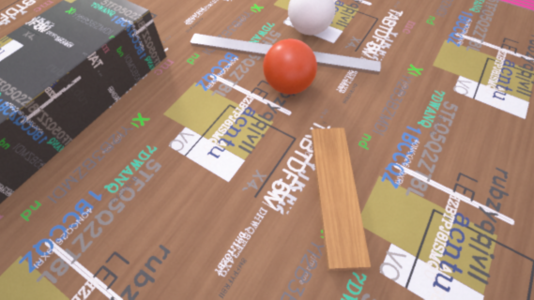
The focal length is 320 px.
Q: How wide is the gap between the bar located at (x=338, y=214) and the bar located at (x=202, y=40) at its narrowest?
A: 3.5 in.
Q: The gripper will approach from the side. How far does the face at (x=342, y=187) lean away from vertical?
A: 90 degrees.
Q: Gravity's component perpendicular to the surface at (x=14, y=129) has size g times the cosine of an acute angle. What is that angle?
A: 90 degrees.
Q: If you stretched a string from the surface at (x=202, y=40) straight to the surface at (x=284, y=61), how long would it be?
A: 5.4 in.
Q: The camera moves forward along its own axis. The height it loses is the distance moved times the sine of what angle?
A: 60 degrees.
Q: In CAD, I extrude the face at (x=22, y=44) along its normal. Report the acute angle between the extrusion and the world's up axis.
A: 0 degrees.
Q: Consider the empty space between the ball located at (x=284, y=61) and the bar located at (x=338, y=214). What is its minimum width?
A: 1.7 in.
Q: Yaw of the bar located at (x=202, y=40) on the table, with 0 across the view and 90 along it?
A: 13 degrees.
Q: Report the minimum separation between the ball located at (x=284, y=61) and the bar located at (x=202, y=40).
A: 0.6 in.
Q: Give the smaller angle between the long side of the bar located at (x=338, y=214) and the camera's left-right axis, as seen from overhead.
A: 88 degrees.
